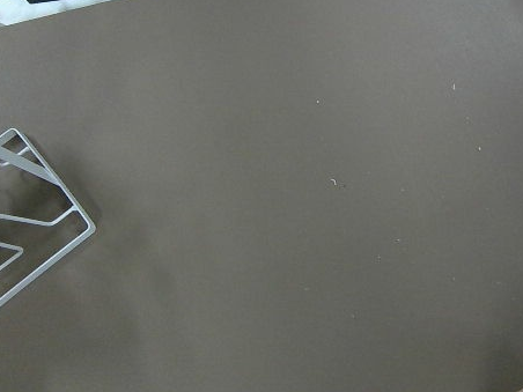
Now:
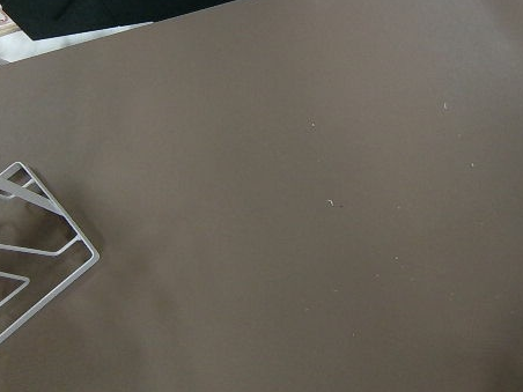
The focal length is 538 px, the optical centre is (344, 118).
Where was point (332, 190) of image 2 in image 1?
[335, 169]
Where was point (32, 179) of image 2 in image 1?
[28, 147]
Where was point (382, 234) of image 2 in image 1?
[385, 215]
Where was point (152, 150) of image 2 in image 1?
[151, 122]
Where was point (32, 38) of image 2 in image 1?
[30, 1]
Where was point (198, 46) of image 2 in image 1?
[201, 16]
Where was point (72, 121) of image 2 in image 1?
[69, 89]
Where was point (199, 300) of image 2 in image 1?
[197, 275]
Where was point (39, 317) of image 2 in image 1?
[33, 287]
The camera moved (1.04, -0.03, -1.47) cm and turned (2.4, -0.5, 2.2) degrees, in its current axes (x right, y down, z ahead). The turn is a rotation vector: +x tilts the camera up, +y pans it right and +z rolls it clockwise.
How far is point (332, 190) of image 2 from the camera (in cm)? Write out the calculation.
Same point in image 1: (335, 169)
Lens distortion: small
Corrected for the turn = (335, 169) rotated by (-2.4, 0.5, -2.2) degrees = (342, 192)
Parallax in x = 342 - 332 = 10 px
Pixels from centre = 342 - 344 = -2 px
Depth = (focal length * move right - pixels from centre * move ahead) / parallax = (538 * 1.04 - (-2) * (-1.47)) / 10 = (559.52 - 2.94) / 10 = 556.58 / 10 = 55.7 cm
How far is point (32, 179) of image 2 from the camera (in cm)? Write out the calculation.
Same point in image 1: (28, 147)
Lens distortion: small
Corrected for the turn = (28, 147) rotated by (-2.4, 0.5, -2.2) degrees = (35, 181)
Parallax in x = 35 - 32 = 3 px, too small to triangulate
Estimated depth ~ 53.6 cm
